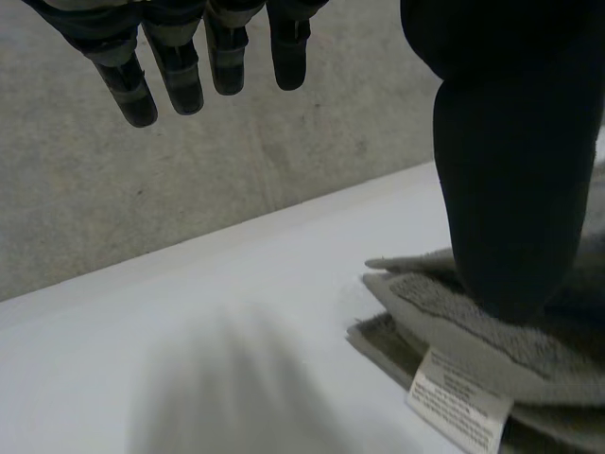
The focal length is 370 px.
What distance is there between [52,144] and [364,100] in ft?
1.77

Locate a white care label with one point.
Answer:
[458,397]

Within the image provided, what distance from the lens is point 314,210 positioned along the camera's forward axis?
0.63 meters

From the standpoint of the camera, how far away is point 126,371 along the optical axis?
294 mm

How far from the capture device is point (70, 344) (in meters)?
0.37

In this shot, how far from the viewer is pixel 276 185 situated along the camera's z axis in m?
0.69

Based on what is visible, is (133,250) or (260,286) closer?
(260,286)

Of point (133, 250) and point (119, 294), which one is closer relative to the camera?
point (119, 294)

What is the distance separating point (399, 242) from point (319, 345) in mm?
175

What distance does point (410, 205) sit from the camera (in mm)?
514

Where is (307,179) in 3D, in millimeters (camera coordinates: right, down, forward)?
(8, -97, 710)

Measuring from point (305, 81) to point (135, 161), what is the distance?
328mm

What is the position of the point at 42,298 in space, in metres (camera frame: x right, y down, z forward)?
(-0.369, 0.096, 0.519)

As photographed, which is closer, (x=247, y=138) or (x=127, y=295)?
(x=127, y=295)

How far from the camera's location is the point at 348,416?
20.1 cm

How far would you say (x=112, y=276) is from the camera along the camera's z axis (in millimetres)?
544

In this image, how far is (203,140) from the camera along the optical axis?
0.62 meters

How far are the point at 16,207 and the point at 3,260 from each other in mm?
81
